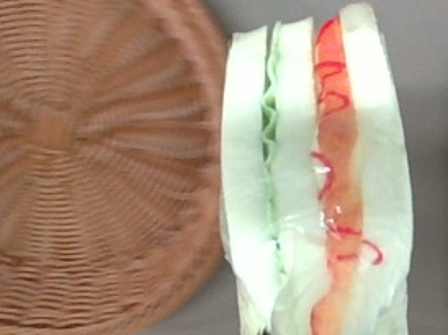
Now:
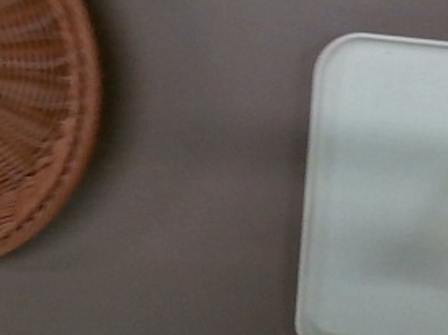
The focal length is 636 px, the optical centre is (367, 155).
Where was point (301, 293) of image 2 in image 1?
out of view
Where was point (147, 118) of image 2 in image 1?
hidden
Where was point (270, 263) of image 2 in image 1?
[433, 294]
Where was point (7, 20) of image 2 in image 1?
[139, 71]
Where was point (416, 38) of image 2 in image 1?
out of view
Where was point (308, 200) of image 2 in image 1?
out of view
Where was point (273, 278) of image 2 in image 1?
[438, 309]
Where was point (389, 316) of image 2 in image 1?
out of view
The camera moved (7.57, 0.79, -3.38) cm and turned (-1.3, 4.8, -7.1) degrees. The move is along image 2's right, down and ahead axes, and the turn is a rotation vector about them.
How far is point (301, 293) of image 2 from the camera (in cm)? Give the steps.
Same point in image 1: out of view, so can't triangulate
Depth by eye: about 51.4 cm
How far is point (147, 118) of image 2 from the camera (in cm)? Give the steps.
Same point in image 1: hidden, so can't triangulate
Depth by eye: about 48.4 cm
